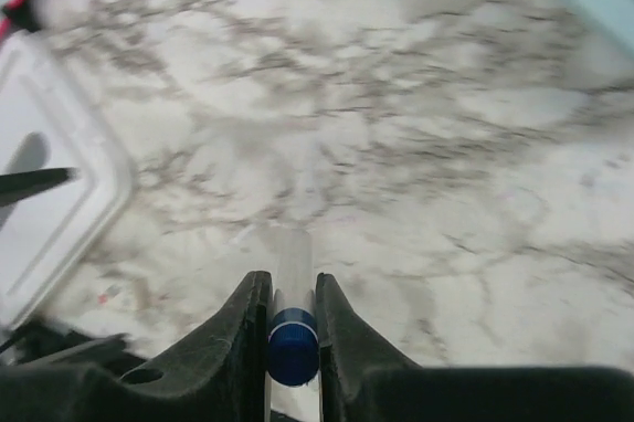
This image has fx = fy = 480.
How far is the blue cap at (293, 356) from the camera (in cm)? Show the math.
Actual span ~ 1.8 cm
Endpoints: (293, 308), (293, 386)
Span in pixels = 386 - 308 = 78 px
Distance = focal length * actual span / span in pixels = 480 * 1.8 / 78 = 11.1 cm
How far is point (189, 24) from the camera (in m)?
0.41
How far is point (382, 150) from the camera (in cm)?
35.4
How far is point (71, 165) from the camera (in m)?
0.48
